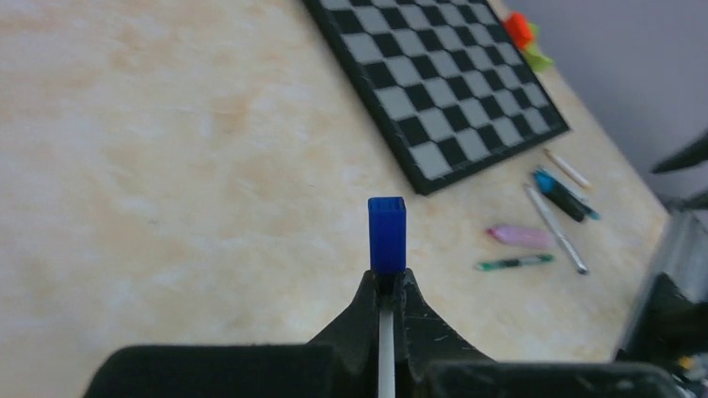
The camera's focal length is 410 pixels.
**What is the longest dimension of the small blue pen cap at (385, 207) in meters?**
0.026 m

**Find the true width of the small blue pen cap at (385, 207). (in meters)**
0.012 m

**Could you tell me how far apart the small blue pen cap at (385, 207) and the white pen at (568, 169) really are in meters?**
0.519 m

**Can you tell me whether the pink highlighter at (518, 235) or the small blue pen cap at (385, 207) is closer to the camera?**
The small blue pen cap

